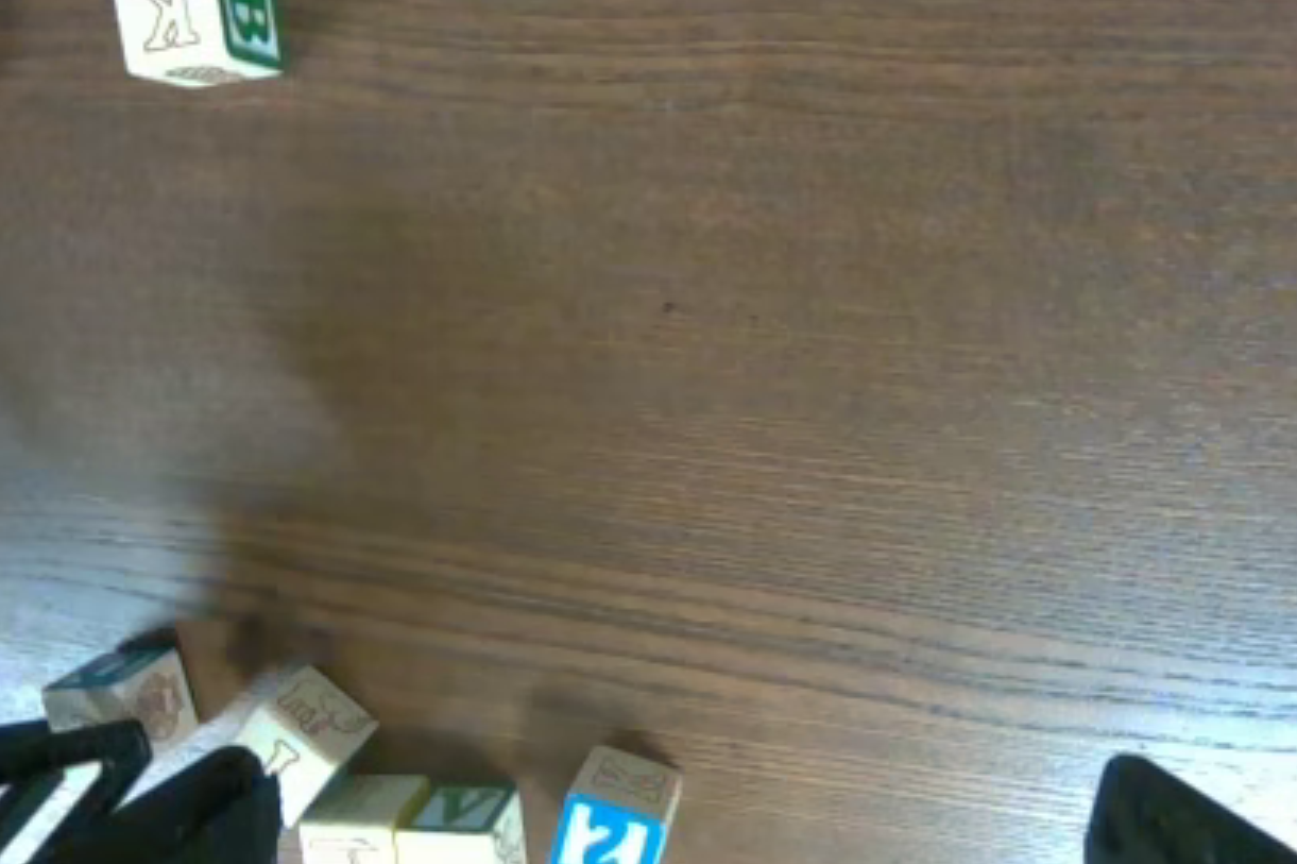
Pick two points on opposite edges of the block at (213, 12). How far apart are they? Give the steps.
Real size ≈ 4.1 cm
Endpoints: (120, 26), (275, 4)
Size in pixels = √((275 - 120)² + (26 - 4)²) = 157 px
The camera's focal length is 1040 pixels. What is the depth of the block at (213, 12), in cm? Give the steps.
Depth = focal length × real size / size in pixels = 1040 × 4.1 / 157 = 27.2 cm
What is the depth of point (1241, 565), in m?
0.282
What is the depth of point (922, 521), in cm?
29.6
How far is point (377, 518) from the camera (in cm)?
32.5
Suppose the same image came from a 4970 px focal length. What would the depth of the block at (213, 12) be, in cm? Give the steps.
Depth = focal length × real size / size in pixels = 4970 × 4.1 / 157 = 129.8 cm
